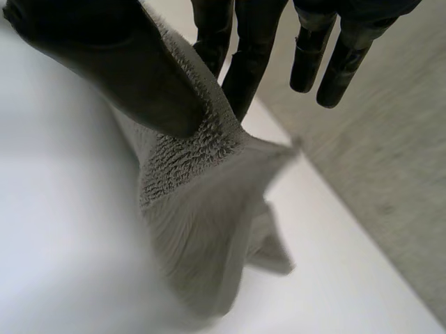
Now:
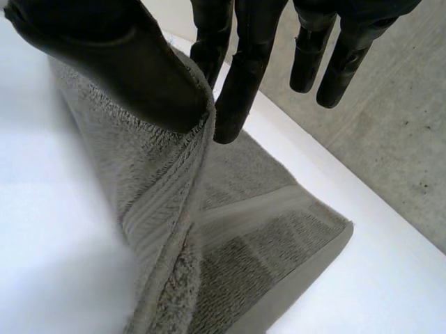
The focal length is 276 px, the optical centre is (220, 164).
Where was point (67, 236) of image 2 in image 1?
[65, 247]
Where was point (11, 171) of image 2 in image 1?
[27, 193]
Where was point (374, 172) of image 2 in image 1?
[347, 188]
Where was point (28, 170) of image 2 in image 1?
[39, 192]
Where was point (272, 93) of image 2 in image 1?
[266, 102]
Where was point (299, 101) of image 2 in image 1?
[289, 113]
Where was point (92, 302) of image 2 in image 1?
[80, 298]
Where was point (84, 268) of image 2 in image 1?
[76, 273]
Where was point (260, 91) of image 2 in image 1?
[256, 96]
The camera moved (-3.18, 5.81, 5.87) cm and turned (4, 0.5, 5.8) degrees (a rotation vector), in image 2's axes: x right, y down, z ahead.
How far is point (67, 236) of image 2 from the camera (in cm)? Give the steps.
In image 1: (65, 247)
Lens distortion: small
Corrected for the turn = (65, 247) rotated by (-4, -0.5, -5.8) degrees = (68, 285)
Parallax in y = 285 - 236 = 49 px
Pixels from centre = 285 - 164 = 121 px
Depth = (focal length · move down - pixels from centre · move ahead) / parallax = (276 · 5.81 - 121 · 5.87) / 49 = (1603.56 - 710.27) / 49 = 893.29 / 49 = 18.2 cm
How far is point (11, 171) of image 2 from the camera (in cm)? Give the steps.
In image 1: (27, 193)
Lens distortion: small
Corrected for the turn = (27, 193) rotated by (-4, -0.5, -5.8) degrees = (26, 233)
Parallax in y = 233 - 171 = 62 px
Pixels from centre = 233 - 164 = 69 px
Depth = (focal length · move down - pixels from centre · move ahead) / parallax = (276 · 5.81 - 69 · 5.87) / 62 = (1603.56 - 405.03) / 62 = 1198.53 / 62 = 19.3 cm
